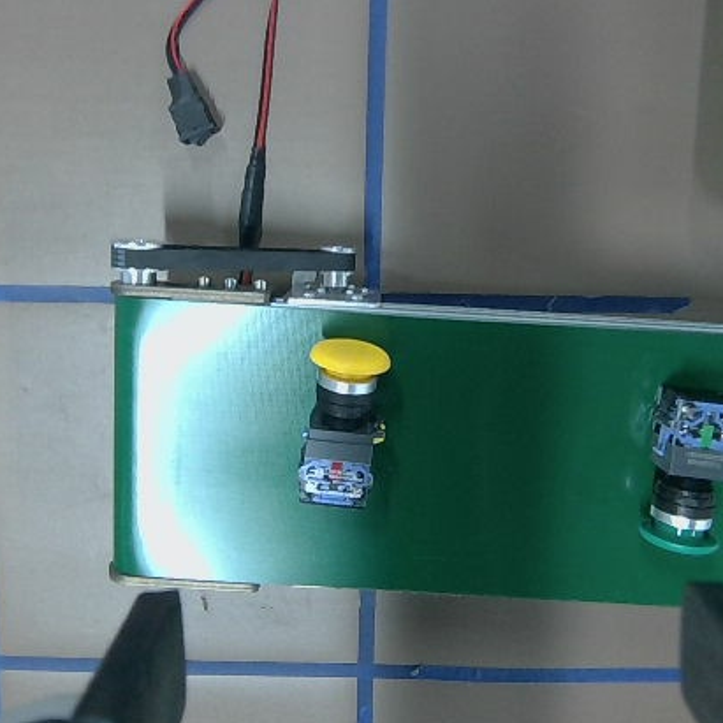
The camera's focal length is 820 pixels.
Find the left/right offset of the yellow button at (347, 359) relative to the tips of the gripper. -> Looks like 2 cm to the left.
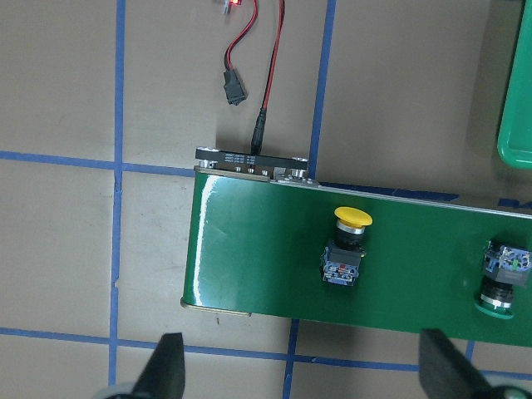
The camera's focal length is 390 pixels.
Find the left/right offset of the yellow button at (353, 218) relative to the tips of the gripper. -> Looks like 7 cm to the right.
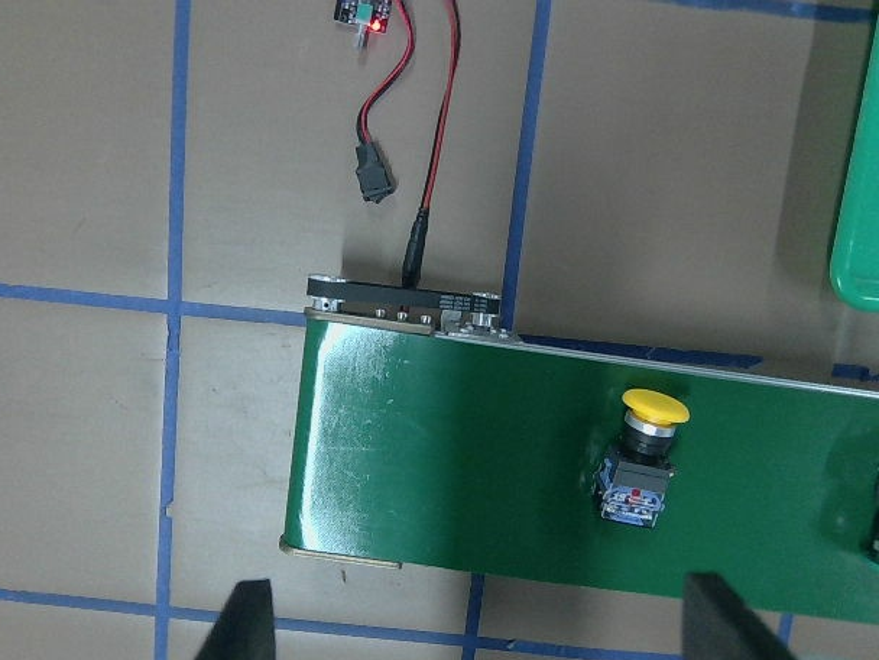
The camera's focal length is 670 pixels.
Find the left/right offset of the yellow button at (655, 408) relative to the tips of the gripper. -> Looks like 12 cm to the right.
